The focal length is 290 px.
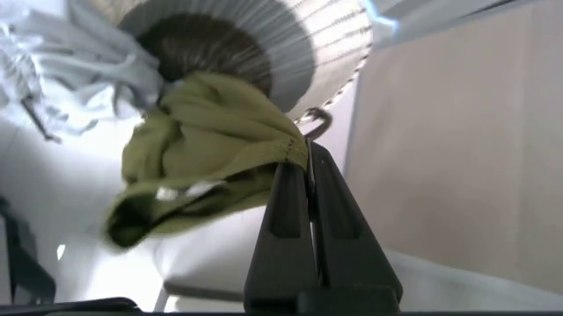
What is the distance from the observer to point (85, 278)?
688mm

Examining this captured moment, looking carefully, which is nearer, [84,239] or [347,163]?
[84,239]

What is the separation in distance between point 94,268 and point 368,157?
2.986 ft

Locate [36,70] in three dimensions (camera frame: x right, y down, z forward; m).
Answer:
(-0.230, -0.083, 0.266)

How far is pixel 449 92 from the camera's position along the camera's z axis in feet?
2.941

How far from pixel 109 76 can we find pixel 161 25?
41.0cm

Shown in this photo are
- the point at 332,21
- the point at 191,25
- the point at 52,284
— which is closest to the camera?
the point at 52,284

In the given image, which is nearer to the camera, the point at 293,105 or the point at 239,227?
the point at 293,105

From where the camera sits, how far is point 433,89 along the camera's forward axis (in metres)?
0.935

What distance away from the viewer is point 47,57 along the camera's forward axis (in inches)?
10.47

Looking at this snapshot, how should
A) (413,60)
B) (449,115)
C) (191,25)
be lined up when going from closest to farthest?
(191,25), (449,115), (413,60)

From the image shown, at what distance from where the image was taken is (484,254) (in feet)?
2.358

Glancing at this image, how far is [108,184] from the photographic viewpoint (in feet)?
2.344

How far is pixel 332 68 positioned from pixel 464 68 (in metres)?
0.523

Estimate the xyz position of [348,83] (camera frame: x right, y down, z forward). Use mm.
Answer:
(130, -140, 532)

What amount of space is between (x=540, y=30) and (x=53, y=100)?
42.74 inches

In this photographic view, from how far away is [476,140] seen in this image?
0.802m

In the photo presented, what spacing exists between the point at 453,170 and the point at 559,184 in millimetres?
226

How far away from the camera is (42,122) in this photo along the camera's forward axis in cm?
37.2

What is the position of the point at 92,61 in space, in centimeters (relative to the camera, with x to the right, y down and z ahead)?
(-20.1, -10.5, 30.4)

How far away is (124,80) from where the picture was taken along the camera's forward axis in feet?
1.161

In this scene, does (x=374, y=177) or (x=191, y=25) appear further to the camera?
(x=374, y=177)

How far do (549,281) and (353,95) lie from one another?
82.2 centimetres
